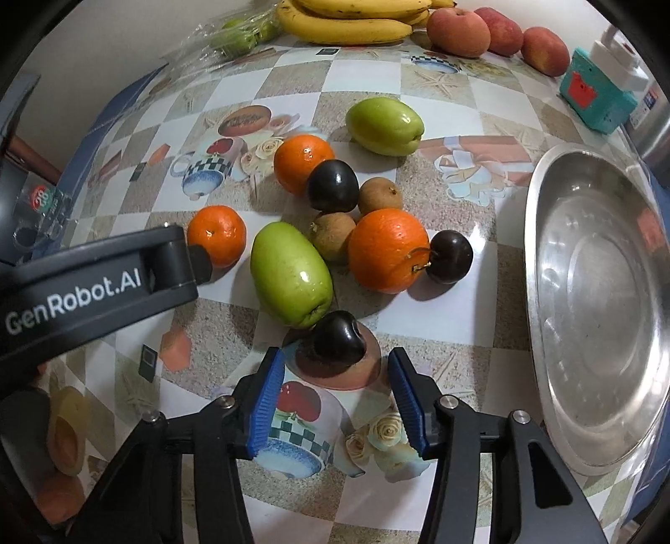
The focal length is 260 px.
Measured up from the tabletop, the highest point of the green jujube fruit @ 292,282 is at 33 mm.
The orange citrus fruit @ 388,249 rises 36 mm from the tabletop.
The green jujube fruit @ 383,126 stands 35 mm high.
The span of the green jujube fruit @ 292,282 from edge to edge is 35 mm.
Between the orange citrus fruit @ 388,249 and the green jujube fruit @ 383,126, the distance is 80 mm.
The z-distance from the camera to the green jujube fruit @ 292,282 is 111 mm.
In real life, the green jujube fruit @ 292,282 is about 55 mm long.
